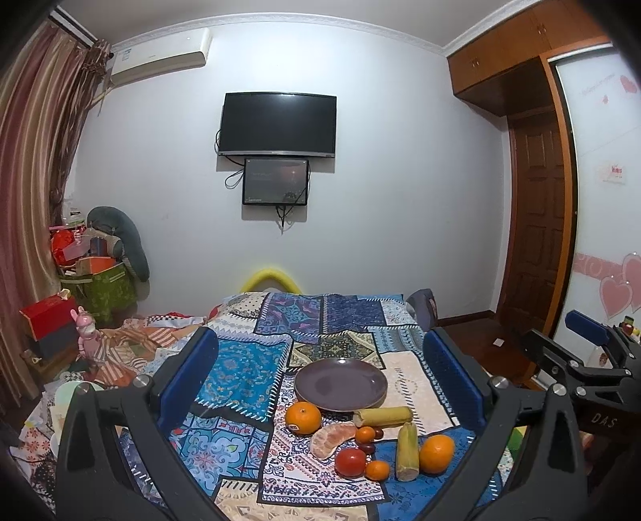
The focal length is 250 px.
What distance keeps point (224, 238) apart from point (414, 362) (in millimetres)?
1300

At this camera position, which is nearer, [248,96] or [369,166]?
[248,96]

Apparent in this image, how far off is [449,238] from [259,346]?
66.08 inches

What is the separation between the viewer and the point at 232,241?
1.47 metres

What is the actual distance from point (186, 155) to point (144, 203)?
1.421ft

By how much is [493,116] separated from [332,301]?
7.542ft

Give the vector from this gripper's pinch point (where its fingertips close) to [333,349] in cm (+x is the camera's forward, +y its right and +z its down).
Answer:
(49.1, 3.1, 20.5)

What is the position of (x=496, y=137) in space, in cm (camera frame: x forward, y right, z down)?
(166.3, 162.7, -112.5)

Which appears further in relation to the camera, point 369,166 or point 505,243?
point 505,243

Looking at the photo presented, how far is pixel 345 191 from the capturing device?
5.032 ft

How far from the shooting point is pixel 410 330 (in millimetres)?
718

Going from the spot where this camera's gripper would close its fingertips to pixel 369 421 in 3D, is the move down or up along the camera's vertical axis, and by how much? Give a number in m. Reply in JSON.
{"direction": "down", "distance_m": 0.235}

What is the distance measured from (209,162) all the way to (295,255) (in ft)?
2.70

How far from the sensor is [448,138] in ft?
5.19

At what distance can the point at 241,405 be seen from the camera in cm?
37.5

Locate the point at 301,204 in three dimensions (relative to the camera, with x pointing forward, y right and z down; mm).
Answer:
(1432, -119, -318)

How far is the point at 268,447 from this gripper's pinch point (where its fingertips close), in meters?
0.32

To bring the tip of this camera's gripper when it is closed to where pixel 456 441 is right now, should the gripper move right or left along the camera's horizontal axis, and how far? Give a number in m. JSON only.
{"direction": "right", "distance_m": 0.231}

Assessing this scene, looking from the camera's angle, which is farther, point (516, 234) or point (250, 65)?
point (516, 234)

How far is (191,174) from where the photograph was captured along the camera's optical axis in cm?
133.7

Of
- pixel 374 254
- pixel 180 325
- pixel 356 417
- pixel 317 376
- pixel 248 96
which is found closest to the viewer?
pixel 356 417

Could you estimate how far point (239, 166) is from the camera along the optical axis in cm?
138.8

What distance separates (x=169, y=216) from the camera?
135.7 centimetres

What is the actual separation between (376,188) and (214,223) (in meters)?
1.07

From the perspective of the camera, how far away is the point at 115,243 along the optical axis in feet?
3.70

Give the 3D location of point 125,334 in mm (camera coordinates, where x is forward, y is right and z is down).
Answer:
(729, -794, 306)

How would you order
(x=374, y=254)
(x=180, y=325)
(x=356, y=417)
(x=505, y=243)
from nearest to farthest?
(x=356, y=417), (x=180, y=325), (x=374, y=254), (x=505, y=243)
